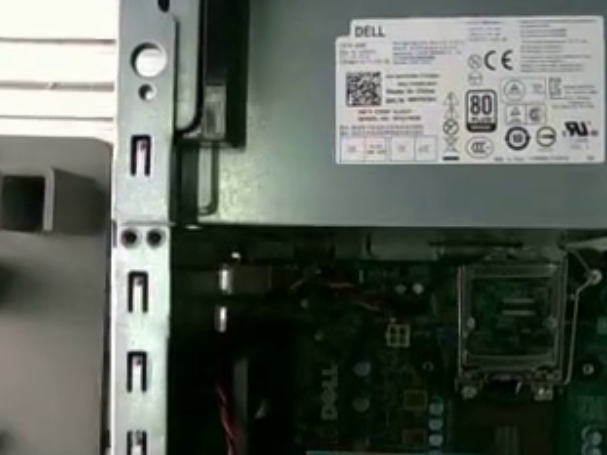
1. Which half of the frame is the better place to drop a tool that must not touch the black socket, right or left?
Left
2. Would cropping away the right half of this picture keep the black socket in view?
No
